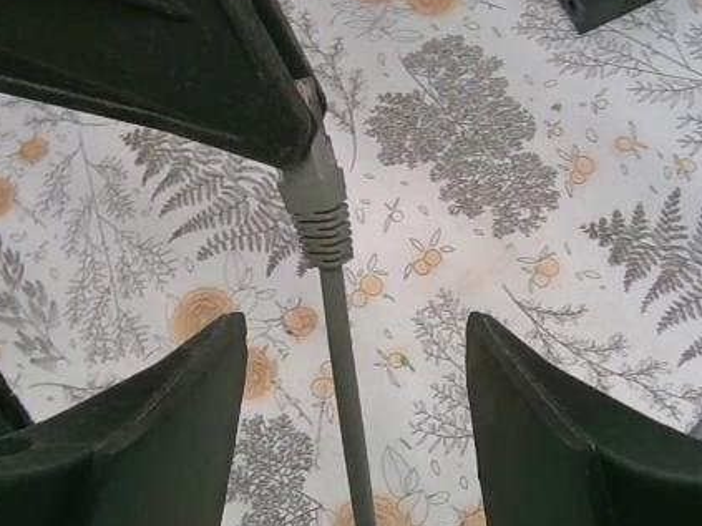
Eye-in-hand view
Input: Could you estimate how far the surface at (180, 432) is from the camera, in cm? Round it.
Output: 10 centimetres
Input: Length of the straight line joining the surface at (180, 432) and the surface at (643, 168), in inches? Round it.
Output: 12 inches
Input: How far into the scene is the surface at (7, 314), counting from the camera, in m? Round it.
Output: 0.40 metres
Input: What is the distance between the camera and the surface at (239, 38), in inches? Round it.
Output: 5 inches
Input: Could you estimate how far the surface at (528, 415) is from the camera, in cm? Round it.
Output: 9 centimetres
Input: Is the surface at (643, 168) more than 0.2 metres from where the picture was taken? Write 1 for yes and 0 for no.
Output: 1
